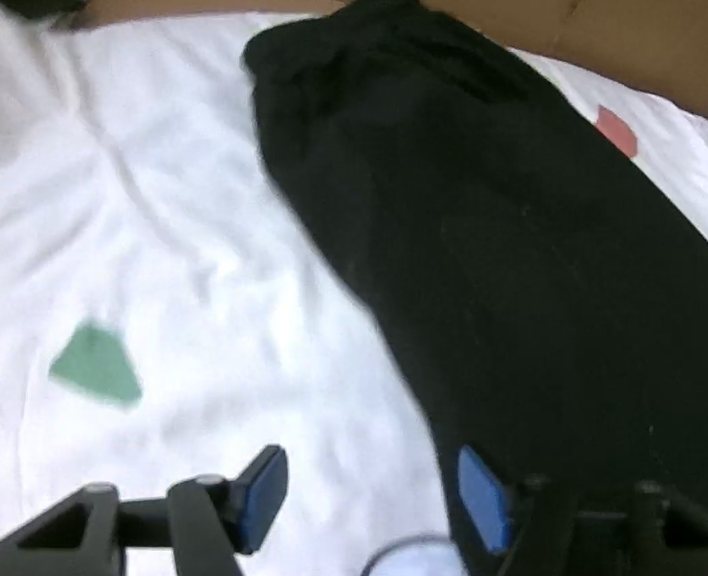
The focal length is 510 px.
From where the picture was taken, the spot at 462,374 is about 25.5 cm away.
The spot at 523,264 is at a depth of 29.4 cm.
The spot at 24,423 and the spot at 227,251 differ in depth, and the closer of them is the spot at 24,423.
By my estimate, the spot at 210,499 is 9.4 cm from the camera.
Compared with the spot at 556,439, the spot at 646,111 is farther from the lens by 18.3 cm.
The spot at 210,499 lies at a distance from the spot at 227,251 of about 19.6 cm.
